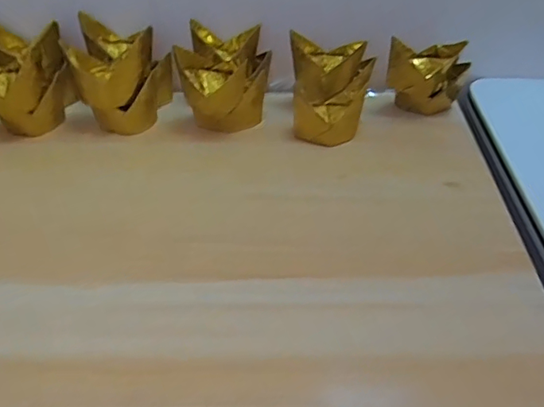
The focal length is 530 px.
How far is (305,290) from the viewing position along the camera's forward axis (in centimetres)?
30.9

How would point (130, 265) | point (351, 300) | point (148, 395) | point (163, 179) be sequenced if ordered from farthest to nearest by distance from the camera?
point (163, 179) > point (130, 265) > point (351, 300) > point (148, 395)

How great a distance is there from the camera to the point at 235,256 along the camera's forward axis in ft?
1.094

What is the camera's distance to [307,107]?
394mm

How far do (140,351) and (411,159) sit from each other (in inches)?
9.66

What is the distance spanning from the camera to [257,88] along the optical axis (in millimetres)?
417

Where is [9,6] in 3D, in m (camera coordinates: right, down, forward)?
(-0.377, -0.283, 0.771)

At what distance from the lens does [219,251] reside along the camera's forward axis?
0.338m

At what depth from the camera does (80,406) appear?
26.4 cm

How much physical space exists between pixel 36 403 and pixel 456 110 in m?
0.374

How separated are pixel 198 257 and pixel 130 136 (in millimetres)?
139

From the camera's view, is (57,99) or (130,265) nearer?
(130,265)

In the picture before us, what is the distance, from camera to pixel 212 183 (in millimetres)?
392

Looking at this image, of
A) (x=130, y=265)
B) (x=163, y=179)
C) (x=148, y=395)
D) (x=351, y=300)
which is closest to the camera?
(x=148, y=395)

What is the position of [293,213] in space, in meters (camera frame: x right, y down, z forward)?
(0.015, 0.007, 0.366)

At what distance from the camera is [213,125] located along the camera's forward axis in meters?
0.422

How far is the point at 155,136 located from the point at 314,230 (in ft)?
0.513

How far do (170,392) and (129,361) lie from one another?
29 millimetres

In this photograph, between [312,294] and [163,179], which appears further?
[163,179]

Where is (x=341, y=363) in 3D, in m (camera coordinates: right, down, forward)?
(0.036, 0.084, 0.278)

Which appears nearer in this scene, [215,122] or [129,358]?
[129,358]

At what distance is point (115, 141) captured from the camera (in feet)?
1.376

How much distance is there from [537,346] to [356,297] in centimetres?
10.1
